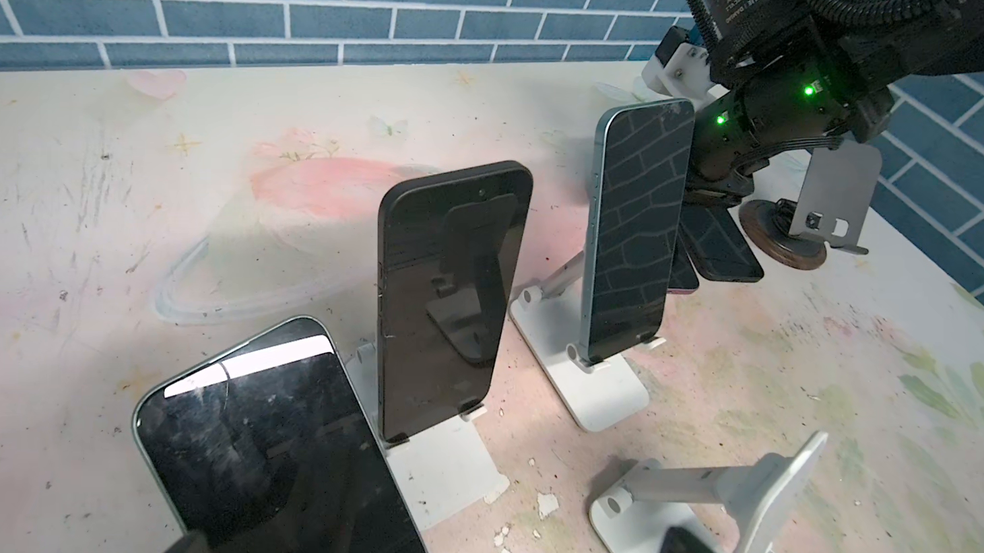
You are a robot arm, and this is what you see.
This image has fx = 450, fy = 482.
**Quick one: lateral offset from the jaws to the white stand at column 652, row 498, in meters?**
0.134m to the right

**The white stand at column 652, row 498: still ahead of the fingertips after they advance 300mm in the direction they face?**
no

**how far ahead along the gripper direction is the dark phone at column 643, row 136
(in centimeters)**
19.4cm

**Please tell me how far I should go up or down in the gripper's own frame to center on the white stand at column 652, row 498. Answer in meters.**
0.136m down

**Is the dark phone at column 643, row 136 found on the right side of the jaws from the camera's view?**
yes

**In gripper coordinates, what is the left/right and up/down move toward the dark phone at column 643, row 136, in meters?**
0.120m to the right and 0.045m up

